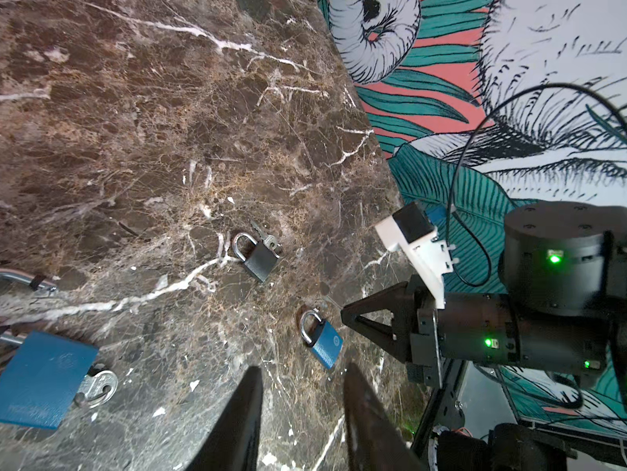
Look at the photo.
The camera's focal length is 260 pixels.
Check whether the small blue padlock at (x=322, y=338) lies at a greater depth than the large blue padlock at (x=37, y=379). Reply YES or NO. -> YES
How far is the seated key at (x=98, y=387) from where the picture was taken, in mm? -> roughly 173 millimeters
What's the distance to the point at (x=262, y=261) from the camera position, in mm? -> roughly 275 millimeters
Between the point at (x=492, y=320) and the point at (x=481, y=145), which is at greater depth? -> the point at (x=481, y=145)
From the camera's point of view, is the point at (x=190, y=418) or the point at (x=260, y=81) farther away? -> the point at (x=260, y=81)
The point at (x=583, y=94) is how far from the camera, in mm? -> roughly 399 millimeters
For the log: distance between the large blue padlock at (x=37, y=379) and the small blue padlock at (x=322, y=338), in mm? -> roughly 232 millimeters
